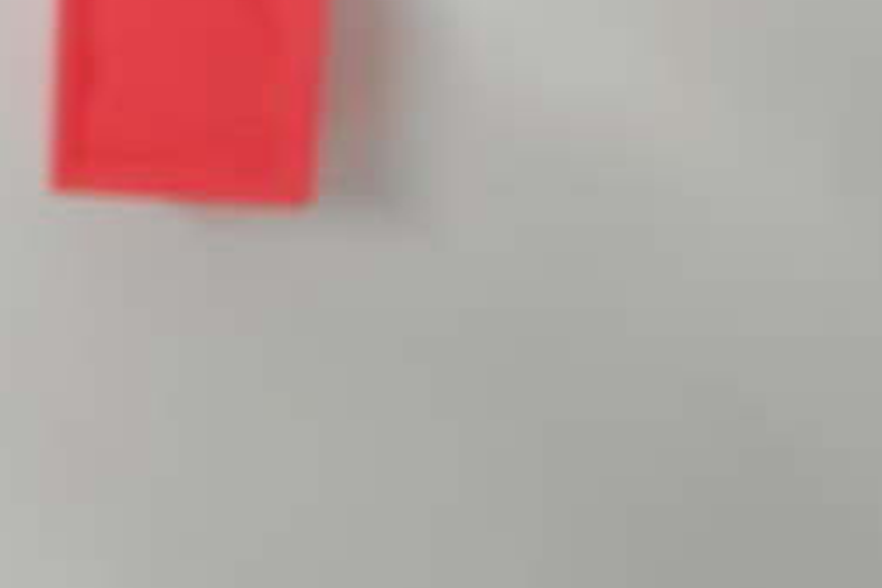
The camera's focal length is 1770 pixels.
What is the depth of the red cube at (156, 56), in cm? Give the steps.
Real size ≈ 5.2 cm
Edge pixels: (61, 50), (319, 67)
Size in pixels = sqrt((319 - 61)^2 + (67 - 50)^2) = 259 px
Depth = focal length * real size / size in pixels = 1770 * 5.2 / 259 = 35.5 cm
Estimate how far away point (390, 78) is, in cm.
41.3
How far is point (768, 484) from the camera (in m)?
0.44
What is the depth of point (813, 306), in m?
0.43
